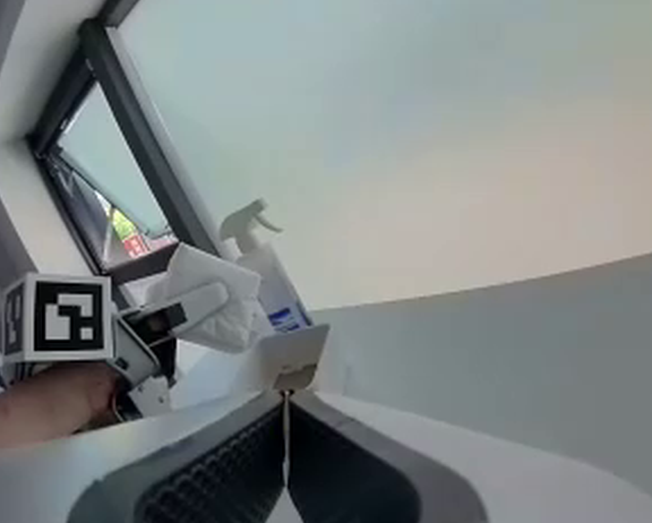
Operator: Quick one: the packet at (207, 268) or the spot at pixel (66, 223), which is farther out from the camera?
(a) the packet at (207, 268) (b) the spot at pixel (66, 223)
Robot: b
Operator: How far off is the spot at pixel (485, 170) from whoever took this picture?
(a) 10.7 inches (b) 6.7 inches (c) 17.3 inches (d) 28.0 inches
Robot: d
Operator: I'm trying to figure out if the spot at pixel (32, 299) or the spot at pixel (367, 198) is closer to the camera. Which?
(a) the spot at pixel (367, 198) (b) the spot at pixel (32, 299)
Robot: b
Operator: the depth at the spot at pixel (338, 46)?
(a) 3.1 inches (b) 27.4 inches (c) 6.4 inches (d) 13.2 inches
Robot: b
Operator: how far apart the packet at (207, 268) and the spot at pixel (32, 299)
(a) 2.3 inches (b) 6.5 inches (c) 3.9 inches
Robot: b
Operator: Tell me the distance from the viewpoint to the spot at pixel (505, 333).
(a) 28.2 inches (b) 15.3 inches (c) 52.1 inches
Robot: b
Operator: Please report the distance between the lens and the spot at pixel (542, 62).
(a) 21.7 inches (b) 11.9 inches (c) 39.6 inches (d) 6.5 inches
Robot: a
